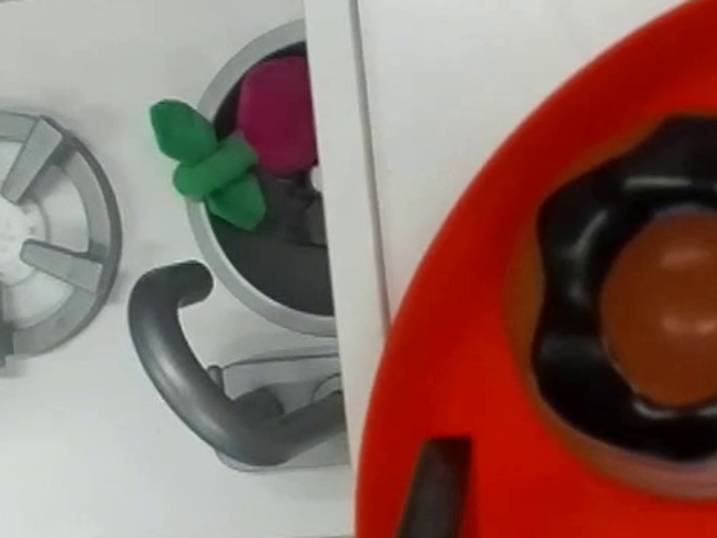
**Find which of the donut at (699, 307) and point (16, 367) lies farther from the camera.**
point (16, 367)

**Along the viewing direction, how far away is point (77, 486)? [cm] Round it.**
approx. 66 cm

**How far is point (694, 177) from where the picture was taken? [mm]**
approx. 155 mm

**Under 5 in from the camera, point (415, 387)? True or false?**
false

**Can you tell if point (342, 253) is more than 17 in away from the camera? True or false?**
false

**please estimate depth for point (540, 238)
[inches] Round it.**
approx. 6 in

